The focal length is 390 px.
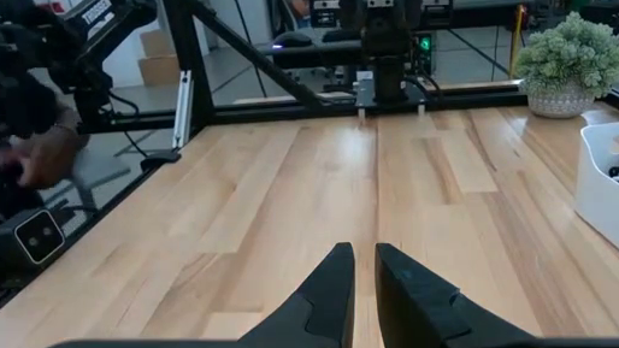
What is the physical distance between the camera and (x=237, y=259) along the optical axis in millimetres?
358

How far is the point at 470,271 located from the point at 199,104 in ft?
1.87

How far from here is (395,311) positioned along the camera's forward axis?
8.3 centimetres

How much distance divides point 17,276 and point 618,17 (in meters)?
5.00

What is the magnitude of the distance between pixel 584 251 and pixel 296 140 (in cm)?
41.8

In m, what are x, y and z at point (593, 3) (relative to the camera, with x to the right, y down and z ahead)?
(2.825, -1.703, 3.738)

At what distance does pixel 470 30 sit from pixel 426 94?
0.52 meters

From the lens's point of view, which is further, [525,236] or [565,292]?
[525,236]

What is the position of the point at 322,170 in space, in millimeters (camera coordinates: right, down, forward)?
(17, -4, 513)

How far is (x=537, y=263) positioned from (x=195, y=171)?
16.96 inches

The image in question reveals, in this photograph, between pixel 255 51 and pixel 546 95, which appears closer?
pixel 546 95

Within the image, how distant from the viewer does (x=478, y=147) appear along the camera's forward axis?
0.53m

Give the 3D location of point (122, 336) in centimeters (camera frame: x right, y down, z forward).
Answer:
(-13.8, 12.0, 28.8)

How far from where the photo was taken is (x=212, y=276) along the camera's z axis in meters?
0.34

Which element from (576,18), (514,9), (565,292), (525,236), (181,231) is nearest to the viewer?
(565,292)

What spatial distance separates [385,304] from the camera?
91mm

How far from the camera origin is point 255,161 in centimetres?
56.1

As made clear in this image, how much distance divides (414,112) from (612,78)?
0.29 meters

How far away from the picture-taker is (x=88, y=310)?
31.7cm

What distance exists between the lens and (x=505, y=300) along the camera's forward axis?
278mm

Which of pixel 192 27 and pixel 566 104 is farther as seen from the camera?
pixel 192 27

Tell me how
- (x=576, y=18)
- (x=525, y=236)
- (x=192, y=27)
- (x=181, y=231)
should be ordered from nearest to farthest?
(x=525, y=236) < (x=181, y=231) < (x=576, y=18) < (x=192, y=27)

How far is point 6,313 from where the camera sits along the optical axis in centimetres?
32.2
